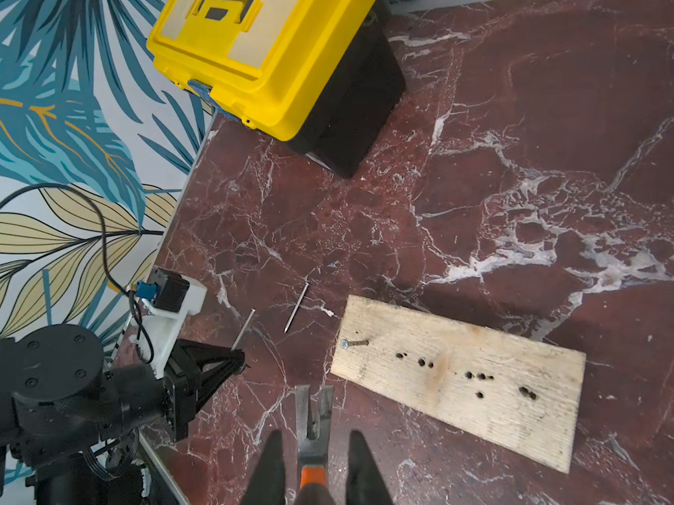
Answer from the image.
| the spot at column 508, row 372 z distance from camera (cm) | 27.6 |
| farthest of the spot at column 155, row 83 and the spot at column 335, row 61 | spot at column 155, row 83 |
| the spot at column 362, row 373 camera depth (cm) | 33.5 |
| the spot at column 198, row 181 depth (from camera) (cm) | 64.3 |
| Euclidean distance the spot at column 155, row 83 to the spot at column 362, row 373 (cm) | 64.7 |
| depth to the spot at column 551, row 134 (cm) | 34.5 |
| estimated depth of the spot at column 603, row 459 (cm) | 26.7 |
